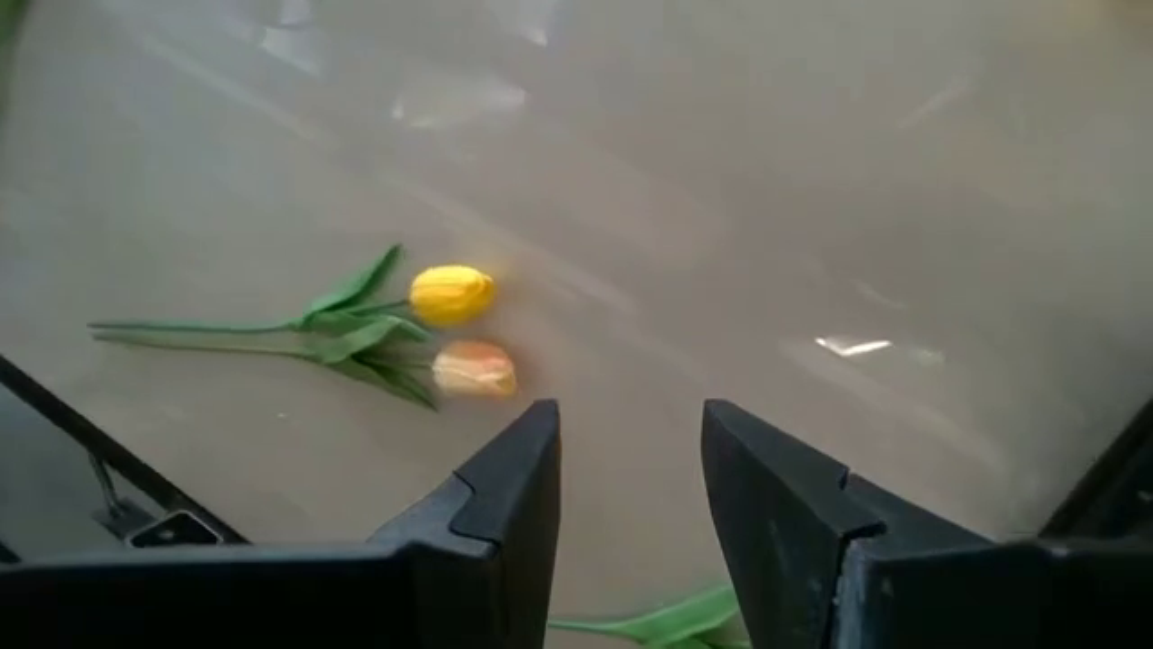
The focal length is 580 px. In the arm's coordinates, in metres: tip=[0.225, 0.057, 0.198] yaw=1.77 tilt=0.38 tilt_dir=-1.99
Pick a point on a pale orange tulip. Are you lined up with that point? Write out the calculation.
Pale orange tulip: pixel (474, 368)
Where the gripper would land: (731, 305)
Gap right in the picture ≈ -0.133 m
Gap up in the picture ≈ -0.036 m
Picture right, in the arm's axes = (cos(yaw), sin(yaw)) = (cos(1.77), sin(1.77)) = (-0.198, 0.980)
Picture up, in the arm's axes = (-sin(yaw), cos(yaw)) = (-0.980, -0.198)
Move = gap right × picture right + gap up × picture up = -0.133 × (-0.198, 0.980) + (-0.036) × (-0.980, -0.198) = (0.062, -0.123) m
Target = tip + move = (0.225, 0.057) + (0.062, -0.123) = (0.287, -0.066) m
Distance to move = √(0.062² + (-0.123)²) = 0.138 m
Lined up (within 0.02 m)? 0.138 ≥ 0.02, so no
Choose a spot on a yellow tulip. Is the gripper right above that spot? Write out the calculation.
Yellow tulip: pixel (451, 294)
Where the gripper would land: (731, 305)
Gap right in the picture ≈ -0.142 m
Gap up in the picture ≈ 0.004 m
Picture right, in the arm's axes = (cos(yaw), sin(yaw)) = (cos(1.77), sin(1.77)) = (-0.198, 0.980)
Picture up, in the arm's axes = (-sin(yaw), cos(yaw)) = (-0.980, -0.198)
Move = gap right × picture right + gap up × picture up = -0.142 × (-0.198, 0.980) + 0.004 × (-0.980, -0.198) = (0.024, -0.140) m
Target = tip + move = (0.225, 0.057) + (0.024, -0.140) = (0.249, -0.083) m
Distance to move = √(0.024² + (-0.140)²) = 0.142 m
Lined up (within 0.02 m)? 0.142 ≥ 0.02, so no
